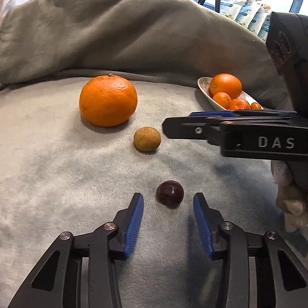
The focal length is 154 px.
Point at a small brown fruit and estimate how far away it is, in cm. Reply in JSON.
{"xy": [147, 138], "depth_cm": 15.4}
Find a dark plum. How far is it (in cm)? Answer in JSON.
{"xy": [170, 194], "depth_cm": 12.3}
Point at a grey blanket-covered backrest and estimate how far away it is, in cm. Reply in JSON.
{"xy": [121, 36], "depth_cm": 20.1}
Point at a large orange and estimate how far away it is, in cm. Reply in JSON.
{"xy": [108, 101], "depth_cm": 14.2}
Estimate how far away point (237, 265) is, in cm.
4.7
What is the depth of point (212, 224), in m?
0.078
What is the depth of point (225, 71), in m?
0.314
